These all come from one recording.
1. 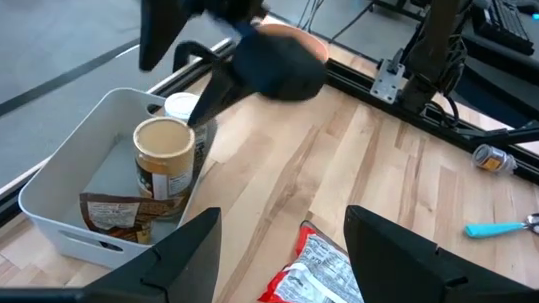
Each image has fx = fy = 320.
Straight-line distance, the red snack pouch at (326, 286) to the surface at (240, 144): 24.4 cm.
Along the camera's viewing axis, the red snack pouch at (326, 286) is 33.4 cm out.
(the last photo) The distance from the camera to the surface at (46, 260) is 30.9 cm.
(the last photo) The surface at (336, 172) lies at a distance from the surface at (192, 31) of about 224.0 cm.
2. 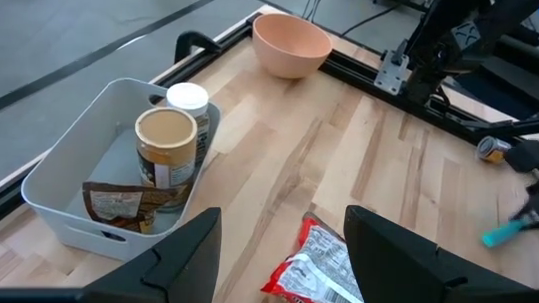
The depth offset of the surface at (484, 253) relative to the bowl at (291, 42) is -19.6 cm.
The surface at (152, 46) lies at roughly 208.7 cm from the camera.
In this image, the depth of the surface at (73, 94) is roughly 164.0 cm.
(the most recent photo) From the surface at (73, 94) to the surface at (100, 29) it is 67.7 cm.
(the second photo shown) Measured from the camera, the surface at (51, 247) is 31.2 cm away.
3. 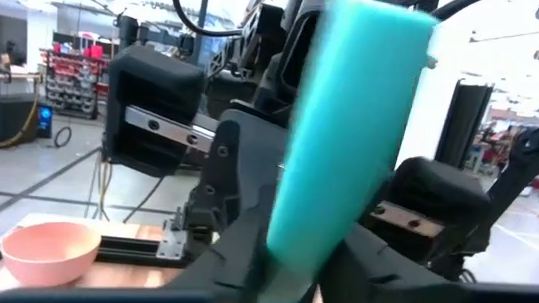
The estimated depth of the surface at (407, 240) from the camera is 17.3 cm.
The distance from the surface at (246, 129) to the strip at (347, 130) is 8.1 cm.
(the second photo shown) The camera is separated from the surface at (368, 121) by 59.9 cm.
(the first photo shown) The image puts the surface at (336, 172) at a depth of 50.8 cm.
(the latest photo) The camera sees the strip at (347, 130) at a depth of 6.3 cm.
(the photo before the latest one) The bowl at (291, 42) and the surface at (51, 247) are 53.2 cm apart.
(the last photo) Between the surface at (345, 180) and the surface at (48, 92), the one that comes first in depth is the surface at (345, 180).
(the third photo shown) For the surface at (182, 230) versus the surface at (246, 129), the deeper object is the surface at (182, 230).
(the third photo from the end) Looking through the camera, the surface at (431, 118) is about 65.7 cm away.
